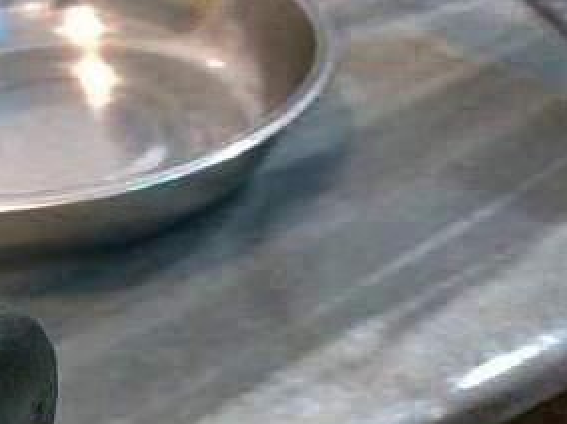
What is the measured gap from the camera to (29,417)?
0.292ft

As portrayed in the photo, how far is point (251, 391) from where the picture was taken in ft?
0.522

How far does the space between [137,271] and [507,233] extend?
0.294 feet

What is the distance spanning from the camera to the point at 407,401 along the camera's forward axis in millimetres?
159

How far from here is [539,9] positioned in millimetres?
296

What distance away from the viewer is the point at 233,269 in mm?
188

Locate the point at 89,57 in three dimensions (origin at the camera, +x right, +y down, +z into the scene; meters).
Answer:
(-0.059, -0.047, 0.255)

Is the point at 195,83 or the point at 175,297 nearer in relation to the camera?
the point at 175,297

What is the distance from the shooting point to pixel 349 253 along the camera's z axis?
19.4cm

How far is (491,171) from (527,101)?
0.128 ft

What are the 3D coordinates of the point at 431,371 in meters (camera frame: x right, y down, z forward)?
(0.030, 0.033, 0.165)

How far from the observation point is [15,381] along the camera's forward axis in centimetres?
8.4

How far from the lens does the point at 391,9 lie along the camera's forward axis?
29.8 centimetres

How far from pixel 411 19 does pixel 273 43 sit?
6.6 cm

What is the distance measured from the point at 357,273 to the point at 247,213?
0.111ft

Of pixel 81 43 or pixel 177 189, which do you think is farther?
pixel 81 43

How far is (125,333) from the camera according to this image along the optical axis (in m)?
0.171

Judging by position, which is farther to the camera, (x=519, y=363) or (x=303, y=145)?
(x=303, y=145)

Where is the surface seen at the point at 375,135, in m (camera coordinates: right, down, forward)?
(0.026, -0.021, 0.234)

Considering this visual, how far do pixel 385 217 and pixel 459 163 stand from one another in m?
0.032

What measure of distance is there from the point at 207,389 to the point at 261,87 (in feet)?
0.361
